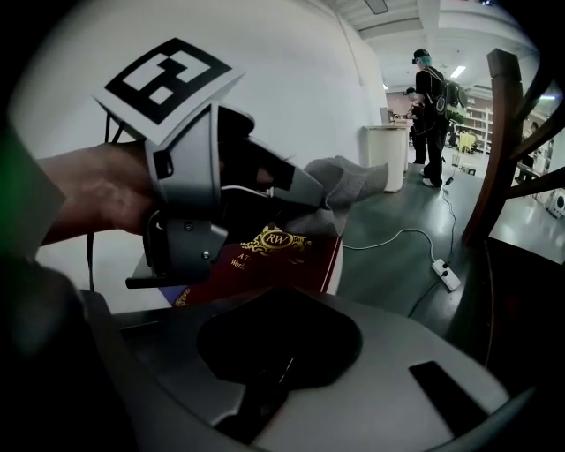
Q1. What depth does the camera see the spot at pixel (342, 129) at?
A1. Its depth is about 101.6 cm.

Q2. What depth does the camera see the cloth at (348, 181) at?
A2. Its depth is about 13.9 cm.

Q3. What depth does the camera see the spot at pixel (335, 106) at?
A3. Its depth is about 88.6 cm.

